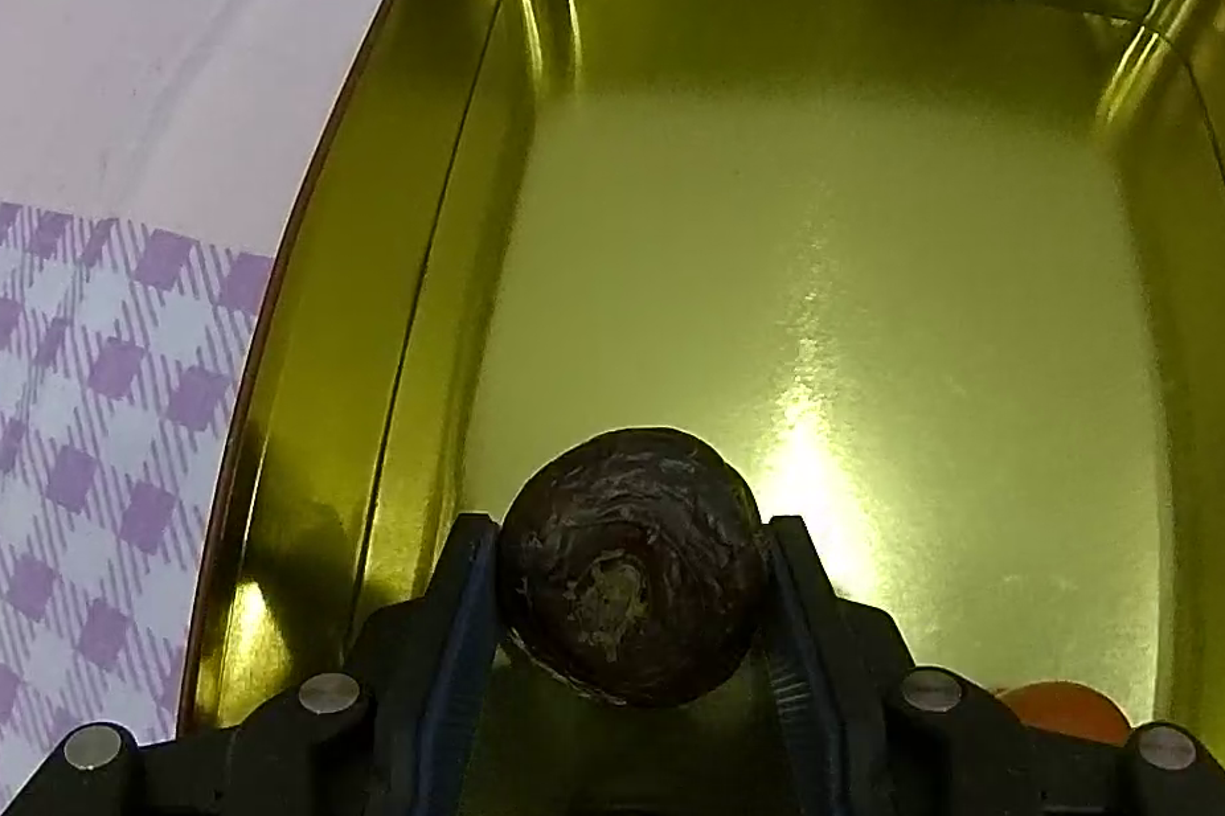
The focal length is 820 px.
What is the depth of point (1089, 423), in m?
0.131
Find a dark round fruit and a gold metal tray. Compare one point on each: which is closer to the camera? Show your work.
Dark round fruit: pixel (633, 573), depth: about 9.8 cm
Gold metal tray: pixel (949, 172), depth: about 15.4 cm
Compare the depths: 9.8 < 15.4
Closer to the camera: dark round fruit
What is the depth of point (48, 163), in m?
0.179
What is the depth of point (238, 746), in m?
0.066
